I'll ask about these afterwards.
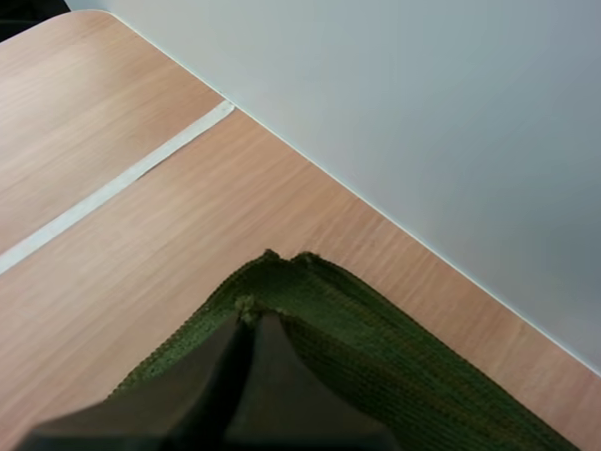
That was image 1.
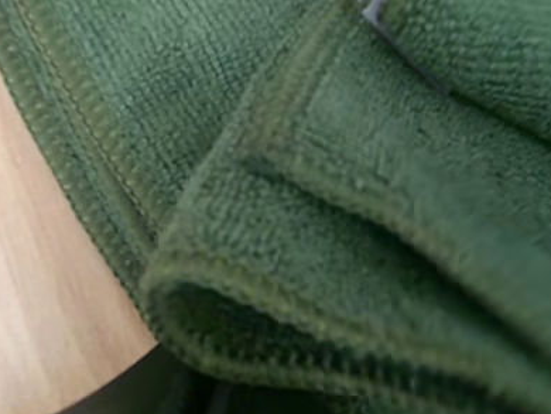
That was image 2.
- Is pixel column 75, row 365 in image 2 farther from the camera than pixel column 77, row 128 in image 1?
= No
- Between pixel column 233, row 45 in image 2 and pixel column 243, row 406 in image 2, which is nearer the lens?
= pixel column 243, row 406 in image 2
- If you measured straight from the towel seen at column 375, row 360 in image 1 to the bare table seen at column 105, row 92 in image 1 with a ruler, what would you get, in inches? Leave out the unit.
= 10.2
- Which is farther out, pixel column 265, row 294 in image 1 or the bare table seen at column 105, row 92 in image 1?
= bare table seen at column 105, row 92 in image 1
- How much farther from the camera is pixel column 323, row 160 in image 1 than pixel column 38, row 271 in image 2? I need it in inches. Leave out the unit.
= 3.7
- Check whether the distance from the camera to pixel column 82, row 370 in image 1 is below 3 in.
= No
